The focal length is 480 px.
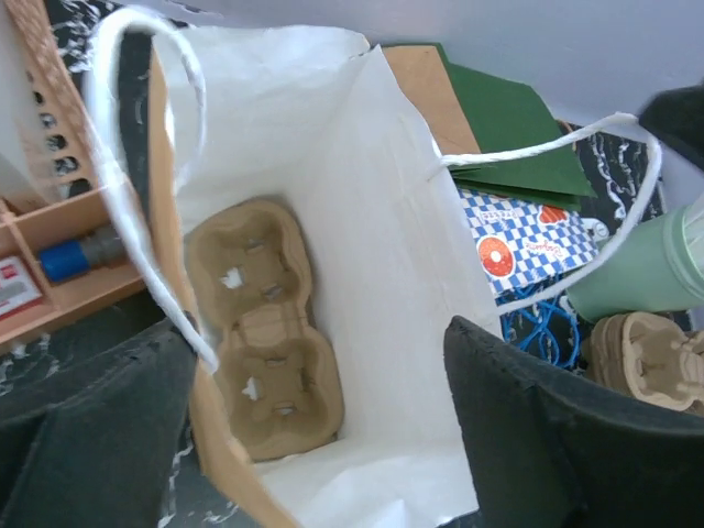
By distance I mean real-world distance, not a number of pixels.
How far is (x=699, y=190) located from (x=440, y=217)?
0.748 meters

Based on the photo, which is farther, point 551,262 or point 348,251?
point 551,262

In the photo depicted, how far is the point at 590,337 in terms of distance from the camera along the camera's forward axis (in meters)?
0.576

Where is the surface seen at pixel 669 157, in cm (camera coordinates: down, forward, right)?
(-18.0, 83.0, 53.8)

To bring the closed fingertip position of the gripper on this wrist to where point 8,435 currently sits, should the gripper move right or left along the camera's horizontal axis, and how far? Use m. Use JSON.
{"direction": "left", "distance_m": 0.035}

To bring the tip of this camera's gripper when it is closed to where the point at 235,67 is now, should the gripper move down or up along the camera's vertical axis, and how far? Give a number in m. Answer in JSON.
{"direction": "up", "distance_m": 0.113}

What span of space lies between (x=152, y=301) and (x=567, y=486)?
0.400 m

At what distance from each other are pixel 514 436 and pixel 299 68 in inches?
8.16

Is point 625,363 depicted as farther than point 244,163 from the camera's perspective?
Yes

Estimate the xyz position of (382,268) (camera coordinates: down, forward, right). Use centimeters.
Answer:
(0.3, 29.4, 1.8)

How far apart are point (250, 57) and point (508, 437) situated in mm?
202

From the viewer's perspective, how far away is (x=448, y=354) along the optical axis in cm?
14.9

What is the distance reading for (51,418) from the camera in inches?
2.72

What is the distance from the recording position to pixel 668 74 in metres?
0.661

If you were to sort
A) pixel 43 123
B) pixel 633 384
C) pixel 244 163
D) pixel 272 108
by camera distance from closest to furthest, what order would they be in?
pixel 272 108 < pixel 244 163 < pixel 43 123 < pixel 633 384

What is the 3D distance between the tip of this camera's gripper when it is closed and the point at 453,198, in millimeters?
110

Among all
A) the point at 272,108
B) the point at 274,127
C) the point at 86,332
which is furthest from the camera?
the point at 86,332

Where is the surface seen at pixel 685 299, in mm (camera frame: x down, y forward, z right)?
(38, 522, 356)

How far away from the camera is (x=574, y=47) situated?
60.9 cm

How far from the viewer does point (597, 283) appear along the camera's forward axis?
1.927 feet

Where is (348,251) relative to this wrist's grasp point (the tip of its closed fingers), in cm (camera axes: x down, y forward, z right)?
(-2.8, 18.3, 0.7)

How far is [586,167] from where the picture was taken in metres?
0.723

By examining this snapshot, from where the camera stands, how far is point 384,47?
23.24 inches

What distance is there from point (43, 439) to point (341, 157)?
26.0cm

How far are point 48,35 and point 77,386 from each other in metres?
0.386

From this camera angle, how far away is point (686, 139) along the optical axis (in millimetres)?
160

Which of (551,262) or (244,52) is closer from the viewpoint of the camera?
(244,52)
